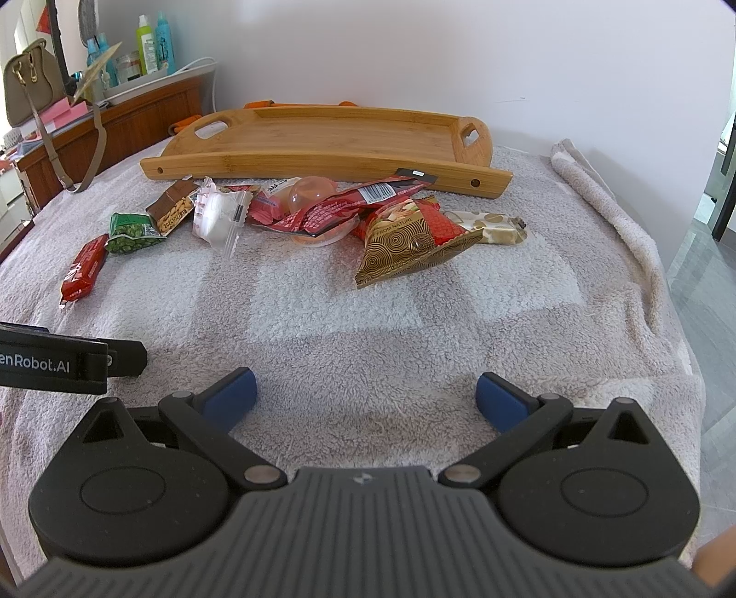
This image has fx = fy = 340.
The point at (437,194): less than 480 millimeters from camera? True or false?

true

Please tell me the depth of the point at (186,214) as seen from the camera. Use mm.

about 238 millimeters

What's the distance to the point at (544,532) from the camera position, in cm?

about 3.8 centimeters

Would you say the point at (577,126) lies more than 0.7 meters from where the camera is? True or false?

false

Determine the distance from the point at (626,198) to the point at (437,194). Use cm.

about 38.0 centimeters

